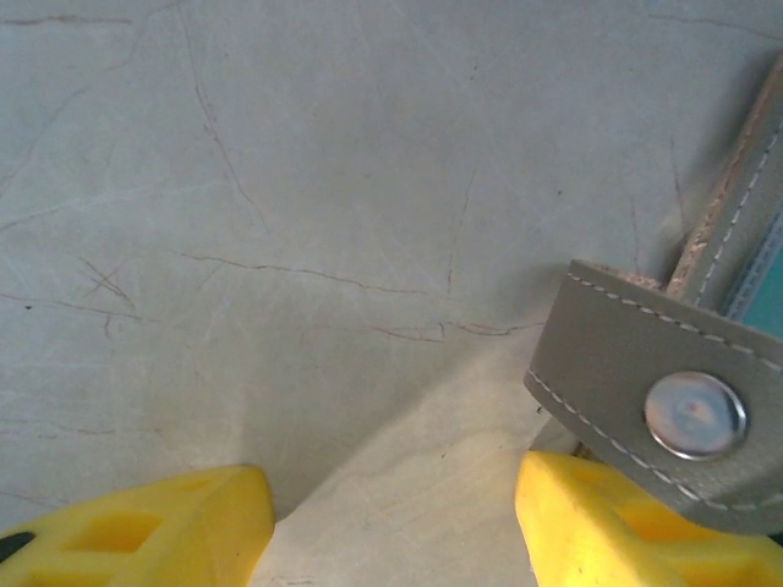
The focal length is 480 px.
finger-to-grey card holder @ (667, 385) gap - 5.6 cm.
lateral move to align with the teal credit card - Right 5.9 cm.
hand-cam up/down offset from the gripper's centerline to the teal credit card - Up 3.7 cm.
